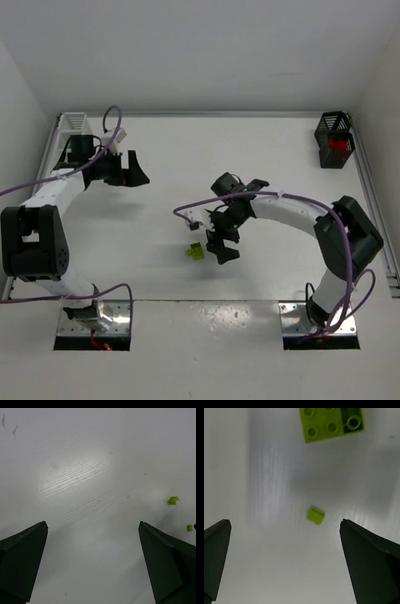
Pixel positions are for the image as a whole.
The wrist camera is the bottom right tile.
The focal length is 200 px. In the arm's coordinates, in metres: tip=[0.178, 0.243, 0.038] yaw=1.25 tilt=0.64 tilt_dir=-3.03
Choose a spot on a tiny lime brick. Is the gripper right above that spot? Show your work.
Tiny lime brick: at (315, 515)
Where the gripper would land: (302, 503)
Offset right in the image ≈ 0.015 m
Offset up in the image ≈ -0.010 m
Image right, in the arm's axes = (cos(yaw), sin(yaw)) = (cos(1.25), sin(1.25)) = (0.315, 0.949)
Image up, in the arm's axes = (-sin(yaw), cos(yaw)) = (-0.949, 0.315)
Move = offset right * image right + offset up * image up = 0.015 * (0.315, 0.949) + (-0.010) * (-0.949, 0.315) = (0.014, 0.011) m
Goal = tip + move = (0.178, 0.243) + (0.014, 0.011) = (0.192, 0.254) m
Distance to move = sqrt(0.014^2 + 0.011^2) = 0.018 m
Lined up (within 0.02 m)? 0.018 < 0.02, so yes
